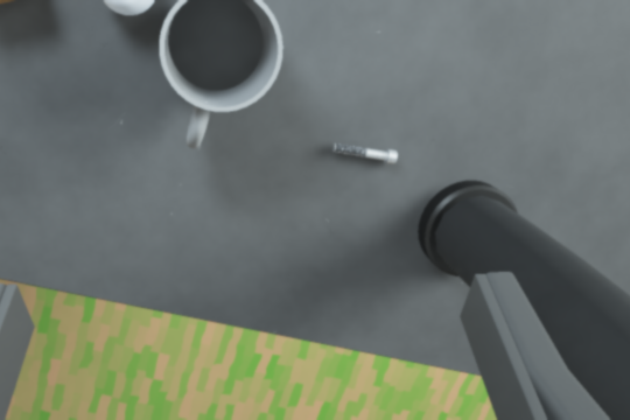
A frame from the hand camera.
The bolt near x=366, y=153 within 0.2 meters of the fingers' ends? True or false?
False.
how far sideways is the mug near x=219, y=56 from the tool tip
0.020 meters left.
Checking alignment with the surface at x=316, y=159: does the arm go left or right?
Right.
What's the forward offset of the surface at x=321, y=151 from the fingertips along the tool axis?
0.327 meters.
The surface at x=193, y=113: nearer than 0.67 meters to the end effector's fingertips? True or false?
True.
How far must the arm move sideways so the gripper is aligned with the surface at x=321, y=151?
0.065 meters right.
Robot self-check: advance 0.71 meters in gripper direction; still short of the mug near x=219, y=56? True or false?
False.
